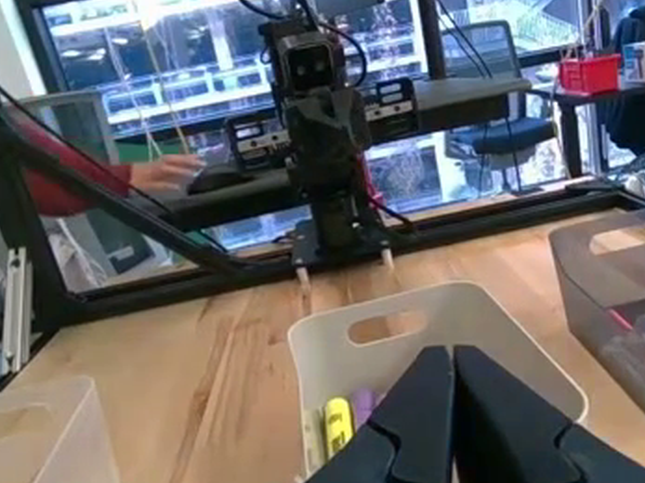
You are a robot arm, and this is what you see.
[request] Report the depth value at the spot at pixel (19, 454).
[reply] 43.6 centimetres
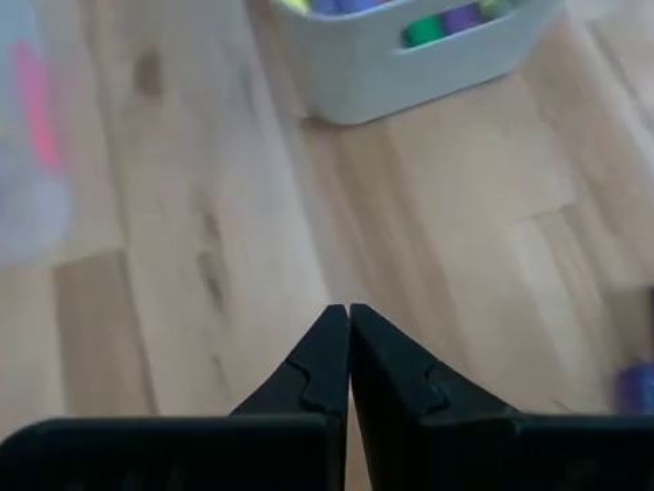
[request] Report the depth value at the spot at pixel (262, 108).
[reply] 24.3 centimetres
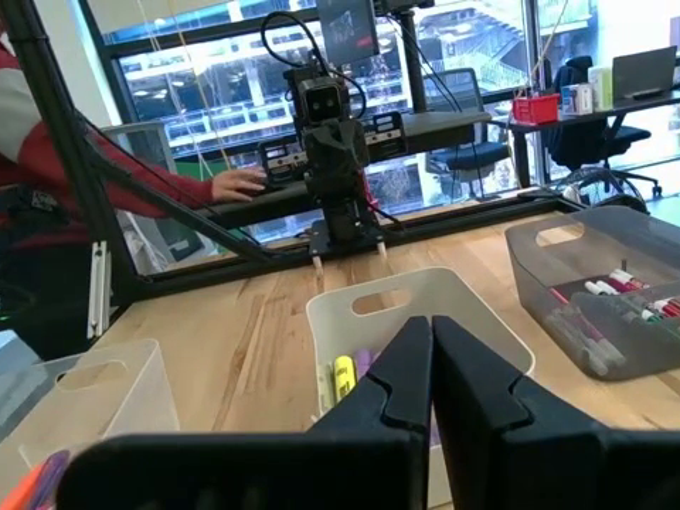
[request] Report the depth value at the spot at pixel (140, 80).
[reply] 325.7 centimetres
